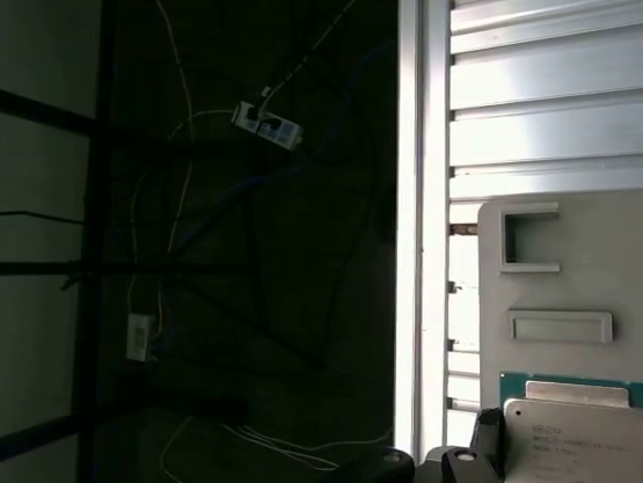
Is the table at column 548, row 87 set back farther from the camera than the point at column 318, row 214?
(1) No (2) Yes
1
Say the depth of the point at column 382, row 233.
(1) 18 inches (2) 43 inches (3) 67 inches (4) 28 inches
2
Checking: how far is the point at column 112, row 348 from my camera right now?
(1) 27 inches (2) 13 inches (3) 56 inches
3
